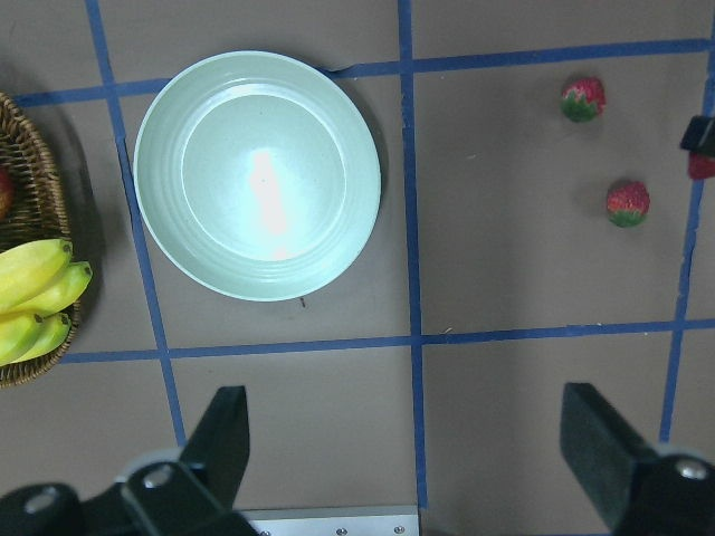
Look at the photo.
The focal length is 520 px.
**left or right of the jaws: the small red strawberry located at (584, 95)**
right

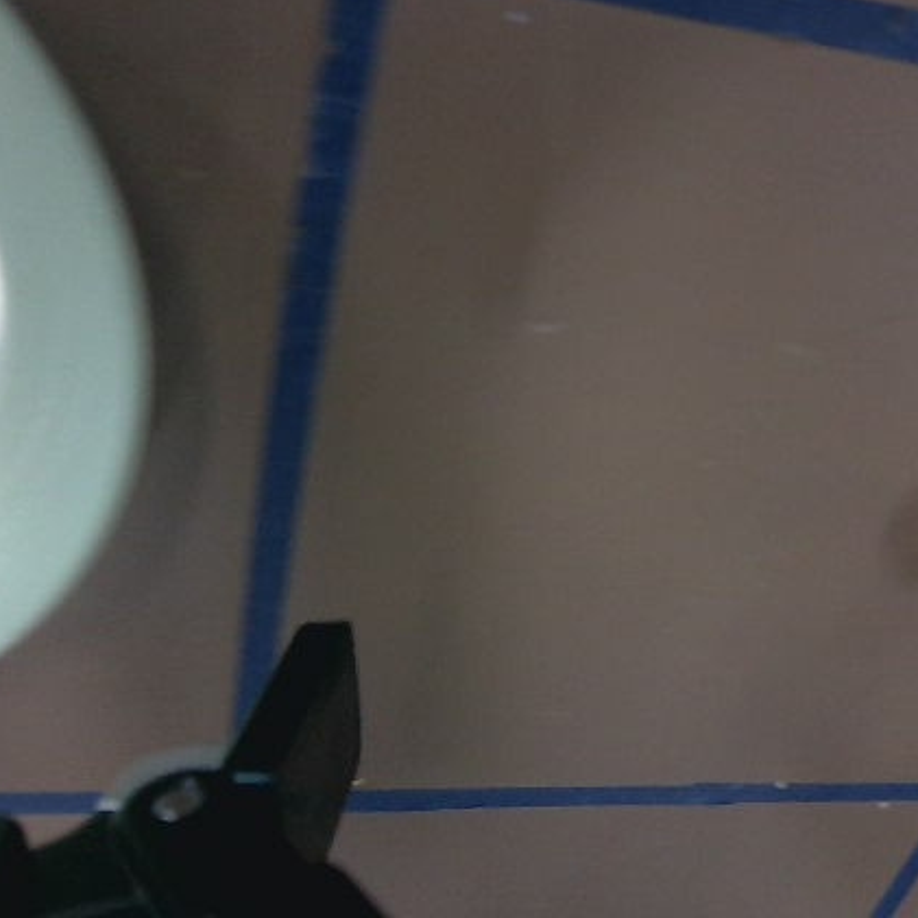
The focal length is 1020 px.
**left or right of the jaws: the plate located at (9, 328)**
left

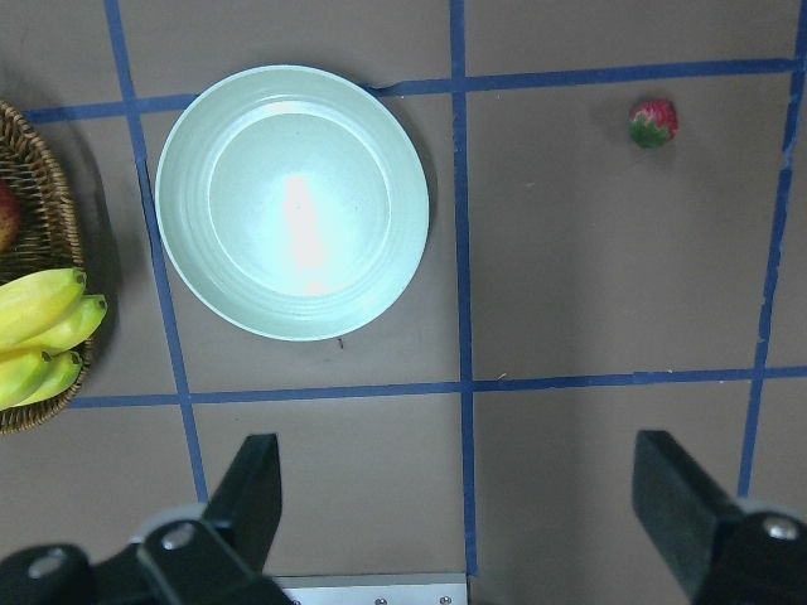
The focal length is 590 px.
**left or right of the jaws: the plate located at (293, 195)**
left

